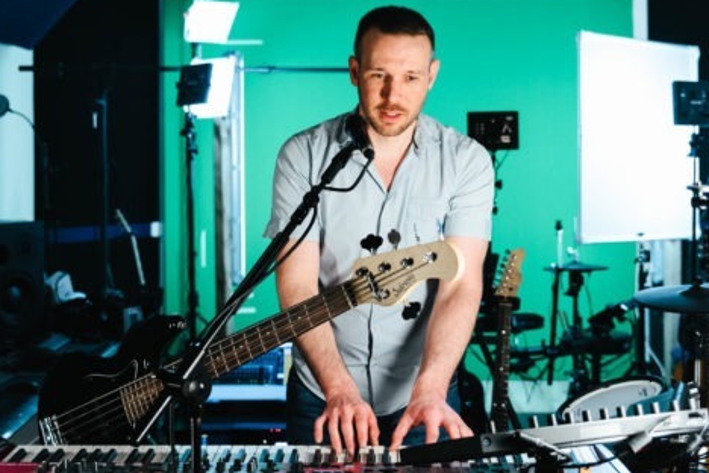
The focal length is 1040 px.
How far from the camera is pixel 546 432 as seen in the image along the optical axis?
5.43 feet

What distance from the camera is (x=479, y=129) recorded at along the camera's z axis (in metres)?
5.15

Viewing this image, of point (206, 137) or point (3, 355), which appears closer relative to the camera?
point (3, 355)

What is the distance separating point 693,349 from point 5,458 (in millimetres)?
2574

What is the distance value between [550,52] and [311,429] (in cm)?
655

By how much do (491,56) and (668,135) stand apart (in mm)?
2345

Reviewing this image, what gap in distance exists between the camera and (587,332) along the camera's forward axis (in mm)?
7422

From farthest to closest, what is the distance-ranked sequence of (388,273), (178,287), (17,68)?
(178,287) > (17,68) > (388,273)

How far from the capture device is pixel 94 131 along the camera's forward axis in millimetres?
7400

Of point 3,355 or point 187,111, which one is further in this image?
point 187,111

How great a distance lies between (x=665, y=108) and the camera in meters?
6.44

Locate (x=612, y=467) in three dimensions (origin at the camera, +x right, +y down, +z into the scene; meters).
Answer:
(0.48, 0.43, 1.92)

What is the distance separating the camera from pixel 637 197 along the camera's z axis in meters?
6.26

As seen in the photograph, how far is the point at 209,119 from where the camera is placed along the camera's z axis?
846cm

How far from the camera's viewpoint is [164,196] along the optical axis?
27.3ft

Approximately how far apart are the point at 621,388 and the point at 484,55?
593 cm

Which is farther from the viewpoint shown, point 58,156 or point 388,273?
point 58,156

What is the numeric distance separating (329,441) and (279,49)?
652 cm

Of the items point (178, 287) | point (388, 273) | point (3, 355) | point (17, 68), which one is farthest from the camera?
point (178, 287)

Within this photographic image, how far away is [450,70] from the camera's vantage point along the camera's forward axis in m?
8.46

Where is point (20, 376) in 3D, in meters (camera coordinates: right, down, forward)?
(-1.16, 0.48, 3.62)

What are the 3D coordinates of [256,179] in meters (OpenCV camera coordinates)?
(-0.80, -0.47, 8.47)

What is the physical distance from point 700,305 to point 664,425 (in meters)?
2.36
